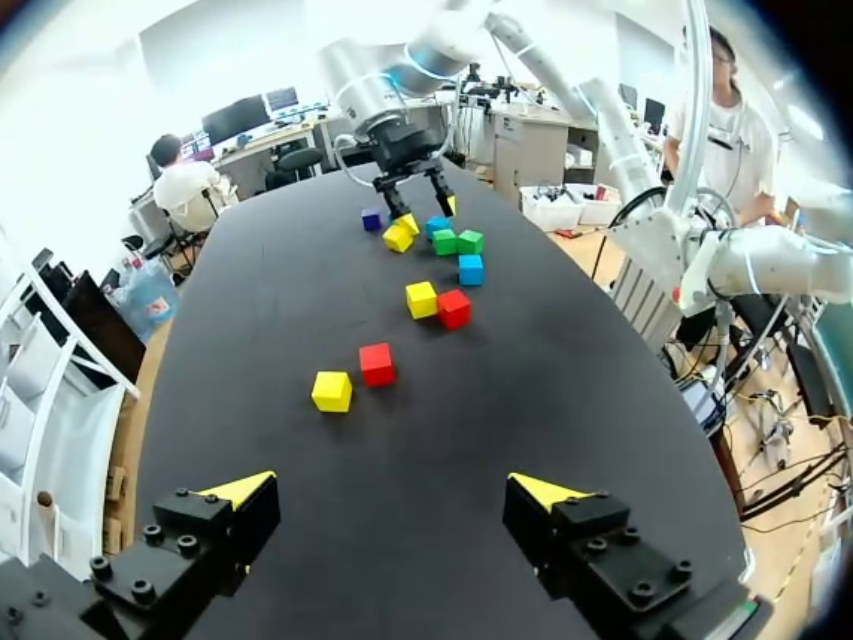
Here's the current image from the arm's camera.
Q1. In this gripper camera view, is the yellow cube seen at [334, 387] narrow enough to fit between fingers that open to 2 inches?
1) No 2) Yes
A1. 2)

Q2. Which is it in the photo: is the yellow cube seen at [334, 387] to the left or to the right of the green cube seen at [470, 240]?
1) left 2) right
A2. 1)

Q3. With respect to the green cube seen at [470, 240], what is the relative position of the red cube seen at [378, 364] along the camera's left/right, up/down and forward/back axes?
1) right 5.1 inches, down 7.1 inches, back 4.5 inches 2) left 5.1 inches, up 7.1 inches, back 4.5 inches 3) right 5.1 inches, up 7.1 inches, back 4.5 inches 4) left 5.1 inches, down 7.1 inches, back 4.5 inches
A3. 4)

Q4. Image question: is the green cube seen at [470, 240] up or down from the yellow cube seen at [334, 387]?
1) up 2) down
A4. 1)

